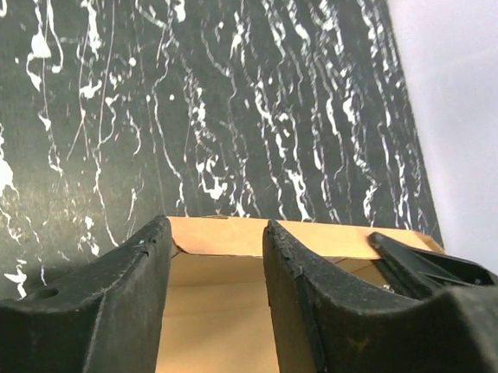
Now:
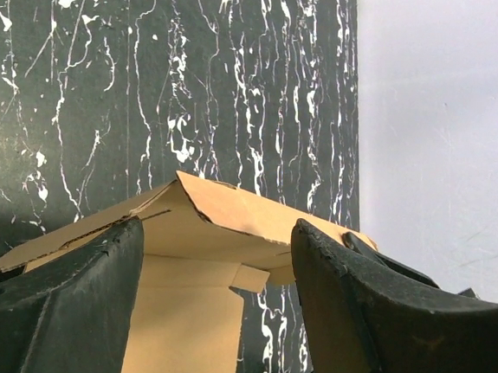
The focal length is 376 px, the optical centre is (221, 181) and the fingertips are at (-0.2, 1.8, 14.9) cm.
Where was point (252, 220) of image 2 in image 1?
[240, 242]
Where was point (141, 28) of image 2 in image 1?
[158, 93]
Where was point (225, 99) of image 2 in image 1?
[251, 132]
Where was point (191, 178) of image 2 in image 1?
[178, 219]
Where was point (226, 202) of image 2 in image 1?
[212, 232]
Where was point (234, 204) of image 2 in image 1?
[221, 232]
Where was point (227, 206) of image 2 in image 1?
[212, 235]
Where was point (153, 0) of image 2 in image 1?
[165, 67]
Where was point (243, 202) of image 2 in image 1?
[233, 229]
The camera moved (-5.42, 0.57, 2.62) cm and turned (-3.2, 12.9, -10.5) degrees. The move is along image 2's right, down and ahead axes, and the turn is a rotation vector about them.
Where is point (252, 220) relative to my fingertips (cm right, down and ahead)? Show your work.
In image 1: (240, 242)
Lens distortion: small
With the camera's turn undone = (240, 242) rotated by (3.2, -12.9, 10.5) degrees = (146, 216)
Disparity in x = 146 - 252 = -106 px
Pixels from centre = 146 - 221 = -75 px
Depth = (focal length * move right - pixels from centre * move ahead) / disparity = (376 * (-5.42) - (-75) * 2.62) / (-106) = (-2037.92 - (-196.5)) / (-106) = -1841.42 / (-106) = 17.4 cm
Right of the camera = (x - centre x) * depth / focal length = (252 - 221) * 17.4 / 376 = 1.4 cm
Down from the camera = (y - centre y) * depth / focal length = (220 - 181) * 17.4 / 376 = 1.8 cm
Offset = (right, down, depth) - fingertips = (1.4, 1.8, 17.4) - (-0.2, 1.8, 14.9) = (1.6, 0.0, 2.5) cm
Between the fingers? no
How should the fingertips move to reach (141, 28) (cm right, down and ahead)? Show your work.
In image 1: (158, 93)
Lens distortion: small
With the camera's turn undone = (158, 93) rotated by (3.2, -12.9, 10.5) degrees = (86, 45)
Disparity in x = 86 - 141 = -55 px
Pixels from centre = 86 - 221 = -135 px
Depth = (focal length * move right - pixels from centre * move ahead) / disparity = (376 * (-5.42) - (-135) * 2.62) / (-55) = (-2037.92 - (-353.7)) / (-55) = -1684.22 / (-55) = 30.6 cm
Right of the camera ~ -6.5 cm
Down from the camera ~ -12.7 cm
Offset = (right, down, depth) - fingertips = (-6.5, -12.7, 30.6) - (-0.2, 1.8, 14.9) = (-6.3, -14.5, 15.7) cm
Between the fingers? no
